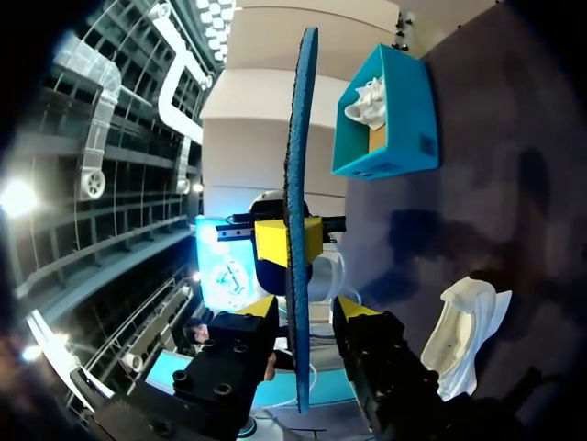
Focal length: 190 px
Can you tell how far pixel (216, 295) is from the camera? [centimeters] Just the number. 178.7
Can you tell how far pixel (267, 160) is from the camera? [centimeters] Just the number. 169.0
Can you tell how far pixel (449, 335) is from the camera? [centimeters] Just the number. 20.8
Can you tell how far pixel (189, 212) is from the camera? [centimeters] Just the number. 592.4
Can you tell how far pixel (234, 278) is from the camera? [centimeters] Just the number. 175.4
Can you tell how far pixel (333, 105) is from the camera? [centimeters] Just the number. 155.1
